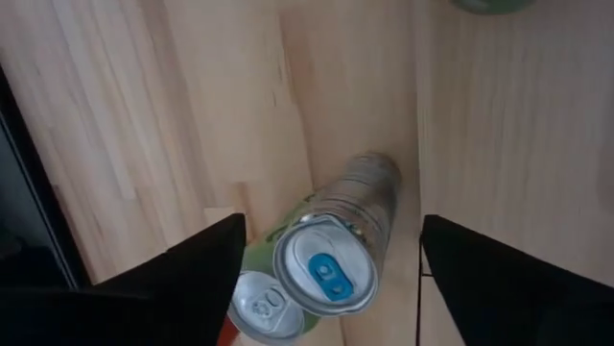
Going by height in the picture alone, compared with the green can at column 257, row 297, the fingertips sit higher.
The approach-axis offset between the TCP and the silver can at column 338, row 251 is 0.029 m.
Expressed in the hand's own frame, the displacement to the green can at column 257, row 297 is 0.041 m left, 0.077 m down and 0.054 m forward.
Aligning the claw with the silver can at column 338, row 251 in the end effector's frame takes 0.003 m right and 0.028 m down.
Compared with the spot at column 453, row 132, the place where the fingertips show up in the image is lower.
